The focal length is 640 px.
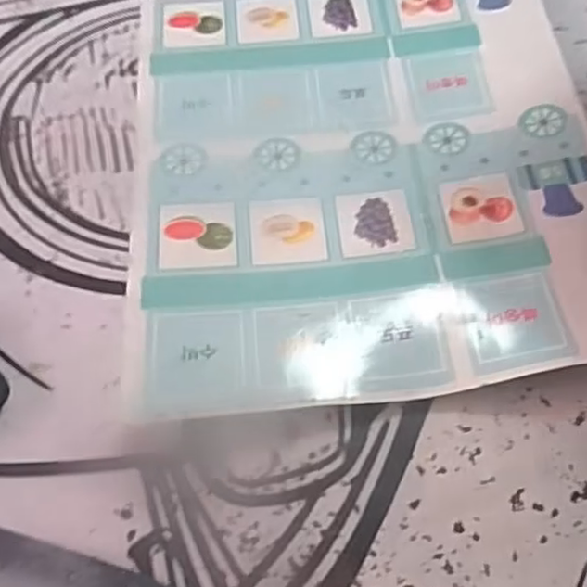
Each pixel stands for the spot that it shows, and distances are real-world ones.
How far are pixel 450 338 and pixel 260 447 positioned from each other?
0.16 m

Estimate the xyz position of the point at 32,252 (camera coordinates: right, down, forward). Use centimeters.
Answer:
(-20.4, -2.7, 54.6)

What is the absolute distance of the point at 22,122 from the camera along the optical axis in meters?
0.62

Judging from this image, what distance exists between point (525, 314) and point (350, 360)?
133 mm

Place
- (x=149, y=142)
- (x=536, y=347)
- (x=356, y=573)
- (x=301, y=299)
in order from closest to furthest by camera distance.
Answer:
(x=356, y=573)
(x=536, y=347)
(x=301, y=299)
(x=149, y=142)

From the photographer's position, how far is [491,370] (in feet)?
1.43

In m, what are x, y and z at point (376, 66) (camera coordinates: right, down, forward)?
(0.083, -0.210, 0.637)

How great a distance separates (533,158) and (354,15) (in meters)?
0.25

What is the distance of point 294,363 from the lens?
17.93 inches

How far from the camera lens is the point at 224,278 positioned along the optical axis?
50.4 centimetres

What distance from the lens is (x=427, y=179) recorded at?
555mm

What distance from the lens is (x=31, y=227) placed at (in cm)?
56.0

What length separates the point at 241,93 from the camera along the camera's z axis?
62.1cm

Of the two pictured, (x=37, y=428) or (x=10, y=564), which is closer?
(x=10, y=564)

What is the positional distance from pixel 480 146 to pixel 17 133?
1.339 feet

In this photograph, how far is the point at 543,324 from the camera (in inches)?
17.59

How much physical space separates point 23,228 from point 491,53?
0.45 m

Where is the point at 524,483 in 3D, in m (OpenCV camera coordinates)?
(0.157, 0.130, 0.404)

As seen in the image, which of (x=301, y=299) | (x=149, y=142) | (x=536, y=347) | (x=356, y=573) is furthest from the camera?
(x=149, y=142)

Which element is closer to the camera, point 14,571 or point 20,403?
point 14,571

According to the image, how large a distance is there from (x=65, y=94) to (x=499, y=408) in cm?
48.4

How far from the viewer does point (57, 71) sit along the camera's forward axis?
65.9 cm
